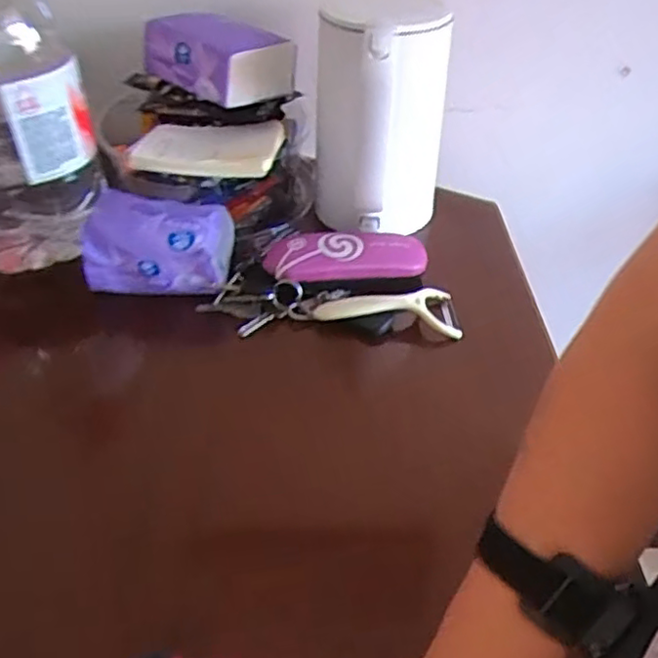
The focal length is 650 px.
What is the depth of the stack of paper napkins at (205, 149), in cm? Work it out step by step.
Endpoints: (126, 154), (280, 149)
Actual size ≈ 15.7 cm
Size in the image = sqrt((280 - 126)^2 + (154 - 149)^2) = 154 px
Depth = focal length * actual size / size in the image = 650 * 15.7 / 154 = 66.3 cm
